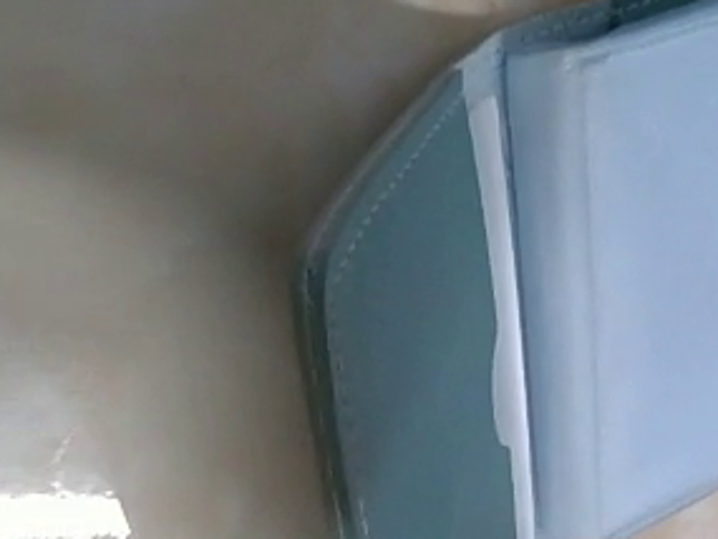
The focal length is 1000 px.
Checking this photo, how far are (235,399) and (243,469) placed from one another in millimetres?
12

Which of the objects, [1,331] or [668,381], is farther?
[668,381]

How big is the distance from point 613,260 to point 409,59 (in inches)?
1.88

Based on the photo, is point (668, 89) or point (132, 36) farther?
point (668, 89)

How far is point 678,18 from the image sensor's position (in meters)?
0.154

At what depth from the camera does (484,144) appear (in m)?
0.149

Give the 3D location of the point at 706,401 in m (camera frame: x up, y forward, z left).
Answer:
(-0.025, 0.186, -0.067)

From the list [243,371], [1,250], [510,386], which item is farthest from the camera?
[510,386]

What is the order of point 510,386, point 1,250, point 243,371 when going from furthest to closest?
point 510,386 > point 243,371 > point 1,250

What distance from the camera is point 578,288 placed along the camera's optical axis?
161 millimetres

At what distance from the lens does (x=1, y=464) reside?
0.125 meters

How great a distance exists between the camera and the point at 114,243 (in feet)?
0.414

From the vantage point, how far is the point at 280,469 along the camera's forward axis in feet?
0.498

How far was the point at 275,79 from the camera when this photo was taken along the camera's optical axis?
0.133m

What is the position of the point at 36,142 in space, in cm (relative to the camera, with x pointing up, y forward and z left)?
(1.5, 11.7, 3.7)

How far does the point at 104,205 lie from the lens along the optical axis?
12.4 centimetres

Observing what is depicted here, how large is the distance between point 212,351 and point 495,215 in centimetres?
4.8

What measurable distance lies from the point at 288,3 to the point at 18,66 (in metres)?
0.036

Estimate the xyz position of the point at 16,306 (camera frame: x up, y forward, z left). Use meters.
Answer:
(-0.005, 0.121, 0.041)

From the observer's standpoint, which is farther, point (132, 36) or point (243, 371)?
point (243, 371)

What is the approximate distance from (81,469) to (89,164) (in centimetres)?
4.1

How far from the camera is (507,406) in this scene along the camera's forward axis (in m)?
0.165
